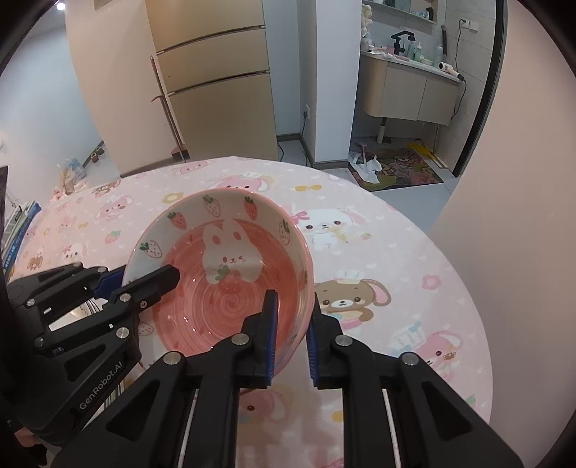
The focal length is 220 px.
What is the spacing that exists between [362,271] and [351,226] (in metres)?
0.058

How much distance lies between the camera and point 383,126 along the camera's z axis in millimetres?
1558

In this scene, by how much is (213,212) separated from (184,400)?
0.380 ft

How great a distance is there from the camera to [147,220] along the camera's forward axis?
27.6 cm

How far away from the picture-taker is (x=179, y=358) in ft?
0.212

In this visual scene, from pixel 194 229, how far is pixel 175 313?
0.211ft

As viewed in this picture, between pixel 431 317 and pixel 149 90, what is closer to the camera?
pixel 431 317

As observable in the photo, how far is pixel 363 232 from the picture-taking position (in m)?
0.244

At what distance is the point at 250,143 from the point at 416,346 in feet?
4.040

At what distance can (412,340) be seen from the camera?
0.168m

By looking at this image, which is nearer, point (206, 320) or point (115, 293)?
point (115, 293)

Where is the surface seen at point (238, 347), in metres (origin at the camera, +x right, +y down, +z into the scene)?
(-0.017, 0.039, 0.072)

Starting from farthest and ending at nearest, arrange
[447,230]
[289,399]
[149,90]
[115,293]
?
[149,90]
[447,230]
[289,399]
[115,293]

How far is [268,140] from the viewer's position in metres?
1.161

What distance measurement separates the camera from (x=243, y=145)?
3.800 ft

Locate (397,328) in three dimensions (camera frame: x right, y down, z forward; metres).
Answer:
(0.104, 0.083, 0.177)

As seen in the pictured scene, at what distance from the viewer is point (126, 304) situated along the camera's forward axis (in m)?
0.094
